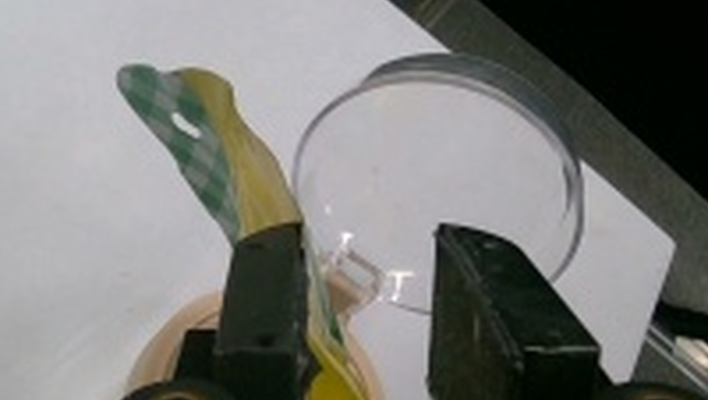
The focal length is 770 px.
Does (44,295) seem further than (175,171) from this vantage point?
No

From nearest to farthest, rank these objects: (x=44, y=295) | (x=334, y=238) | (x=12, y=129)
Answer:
(x=334, y=238), (x=44, y=295), (x=12, y=129)

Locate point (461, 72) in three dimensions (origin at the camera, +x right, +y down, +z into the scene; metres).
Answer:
(0.026, -0.031, 0.194)

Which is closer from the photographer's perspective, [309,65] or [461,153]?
[461,153]

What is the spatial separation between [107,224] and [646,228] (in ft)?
1.07

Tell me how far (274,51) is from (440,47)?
4.46 inches

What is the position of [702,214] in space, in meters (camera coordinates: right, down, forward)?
(0.667, 0.031, 1.534)

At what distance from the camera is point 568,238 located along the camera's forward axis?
0.20 m

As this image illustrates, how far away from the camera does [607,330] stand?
16.82 inches

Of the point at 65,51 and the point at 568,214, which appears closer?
the point at 568,214

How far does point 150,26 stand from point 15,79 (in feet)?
0.25

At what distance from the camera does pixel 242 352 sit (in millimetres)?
78

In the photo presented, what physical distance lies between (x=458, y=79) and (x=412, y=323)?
0.20m

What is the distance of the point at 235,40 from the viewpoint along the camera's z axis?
402 mm

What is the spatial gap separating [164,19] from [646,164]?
4.114ft

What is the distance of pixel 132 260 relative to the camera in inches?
12.51

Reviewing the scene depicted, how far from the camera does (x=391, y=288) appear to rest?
236mm

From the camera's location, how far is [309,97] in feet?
1.34

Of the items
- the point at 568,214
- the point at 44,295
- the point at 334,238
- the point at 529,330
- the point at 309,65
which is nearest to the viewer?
the point at 529,330

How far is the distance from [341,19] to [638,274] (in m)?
0.23

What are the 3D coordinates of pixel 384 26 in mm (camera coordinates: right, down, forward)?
(16, -100, 461)

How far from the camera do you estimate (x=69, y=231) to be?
31.1 centimetres

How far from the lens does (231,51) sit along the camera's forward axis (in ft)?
1.31
